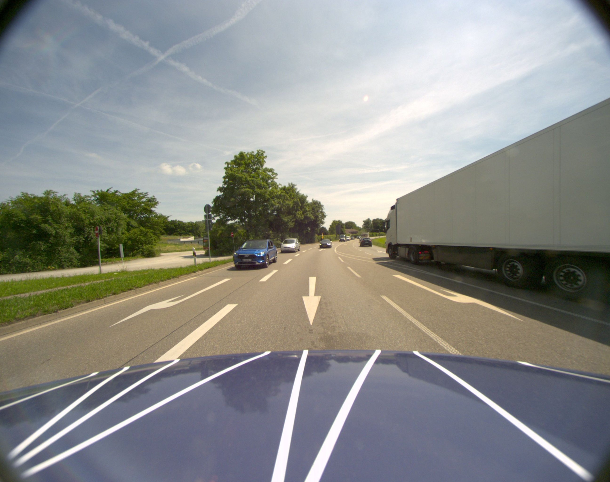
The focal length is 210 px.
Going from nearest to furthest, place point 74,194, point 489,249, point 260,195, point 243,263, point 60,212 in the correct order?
point 489,249 → point 243,263 → point 60,212 → point 74,194 → point 260,195

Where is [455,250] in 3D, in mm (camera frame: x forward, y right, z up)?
(8315, 5807, -287)

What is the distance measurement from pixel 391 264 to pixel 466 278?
4750mm

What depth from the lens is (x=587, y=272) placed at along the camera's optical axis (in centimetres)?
466

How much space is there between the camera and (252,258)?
11.5 m

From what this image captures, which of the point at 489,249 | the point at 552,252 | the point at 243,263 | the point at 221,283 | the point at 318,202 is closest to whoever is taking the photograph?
the point at 552,252

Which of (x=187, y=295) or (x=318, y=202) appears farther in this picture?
(x=318, y=202)

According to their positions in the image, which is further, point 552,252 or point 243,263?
point 243,263

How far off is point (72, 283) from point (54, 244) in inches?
427

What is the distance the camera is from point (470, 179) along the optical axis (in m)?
7.37

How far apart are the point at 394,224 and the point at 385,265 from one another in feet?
12.6

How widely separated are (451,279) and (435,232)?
235 cm

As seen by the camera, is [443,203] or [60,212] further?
[60,212]

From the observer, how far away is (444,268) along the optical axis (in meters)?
10.5

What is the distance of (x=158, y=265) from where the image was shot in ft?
60.3

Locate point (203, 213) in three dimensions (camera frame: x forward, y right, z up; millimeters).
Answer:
(13205, -6322, 1838)

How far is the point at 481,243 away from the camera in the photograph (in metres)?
6.97

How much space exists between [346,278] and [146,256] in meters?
30.7

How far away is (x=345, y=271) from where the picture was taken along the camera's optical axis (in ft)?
34.1

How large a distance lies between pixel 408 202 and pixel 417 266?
141 inches

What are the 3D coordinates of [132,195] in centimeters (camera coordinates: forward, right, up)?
(3142, -2551, 702)

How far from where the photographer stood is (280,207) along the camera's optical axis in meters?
33.7

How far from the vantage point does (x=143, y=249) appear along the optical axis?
93.4 feet
